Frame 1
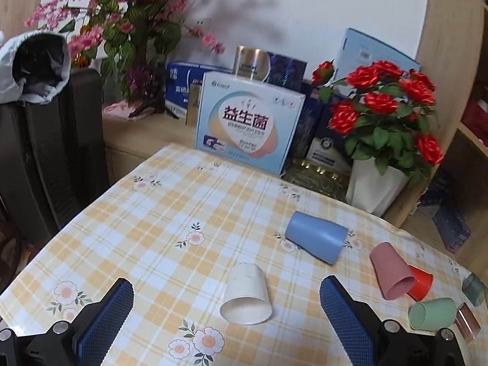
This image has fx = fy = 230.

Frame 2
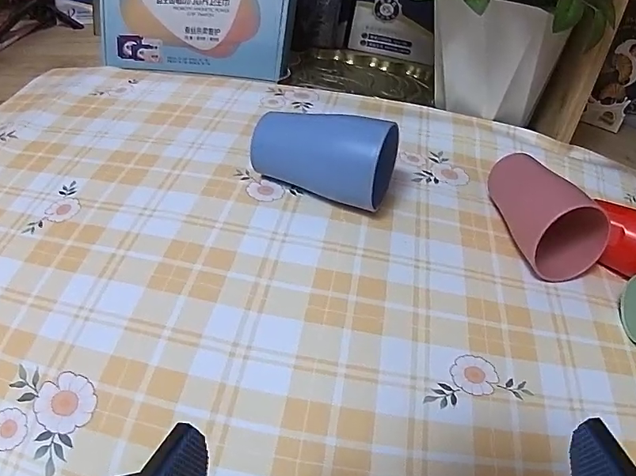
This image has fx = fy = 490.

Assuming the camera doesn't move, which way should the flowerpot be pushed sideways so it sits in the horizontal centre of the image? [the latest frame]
Left
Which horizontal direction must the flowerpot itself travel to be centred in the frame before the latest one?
Left
